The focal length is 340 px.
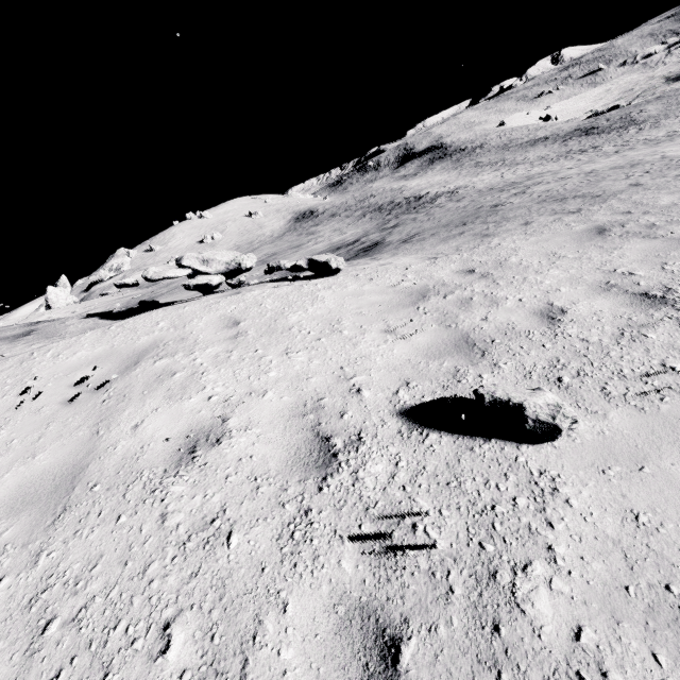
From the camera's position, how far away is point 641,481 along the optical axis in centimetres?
215

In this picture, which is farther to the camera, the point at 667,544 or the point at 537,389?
the point at 537,389

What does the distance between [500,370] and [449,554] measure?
201 centimetres

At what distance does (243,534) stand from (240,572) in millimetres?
236

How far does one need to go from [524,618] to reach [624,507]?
3.08 feet

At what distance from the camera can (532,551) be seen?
1953 millimetres

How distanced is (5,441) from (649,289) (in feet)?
25.0

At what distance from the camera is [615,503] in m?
2.07

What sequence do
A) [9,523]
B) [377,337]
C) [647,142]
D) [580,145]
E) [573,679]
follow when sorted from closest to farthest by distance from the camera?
1. [573,679]
2. [9,523]
3. [377,337]
4. [647,142]
5. [580,145]

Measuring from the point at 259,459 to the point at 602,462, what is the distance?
2545mm

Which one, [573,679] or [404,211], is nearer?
[573,679]

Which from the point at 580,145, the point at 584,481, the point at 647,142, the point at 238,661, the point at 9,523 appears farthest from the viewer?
the point at 580,145

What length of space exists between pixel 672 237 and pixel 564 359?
4172 mm

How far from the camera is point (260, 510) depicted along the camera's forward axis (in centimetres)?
248

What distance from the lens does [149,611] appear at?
198 cm

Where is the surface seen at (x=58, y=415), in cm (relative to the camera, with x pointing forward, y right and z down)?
(387, -320, 86)

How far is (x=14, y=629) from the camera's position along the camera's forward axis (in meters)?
2.11

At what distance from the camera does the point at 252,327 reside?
493 centimetres

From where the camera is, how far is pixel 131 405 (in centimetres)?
366

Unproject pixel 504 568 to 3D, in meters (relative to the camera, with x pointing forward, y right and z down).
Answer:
(1.92, 0.92, 1.29)

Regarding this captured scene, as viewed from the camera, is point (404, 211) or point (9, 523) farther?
point (404, 211)

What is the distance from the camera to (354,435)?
307 centimetres

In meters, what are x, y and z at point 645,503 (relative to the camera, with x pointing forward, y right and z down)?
(2.03, 1.82, 0.97)
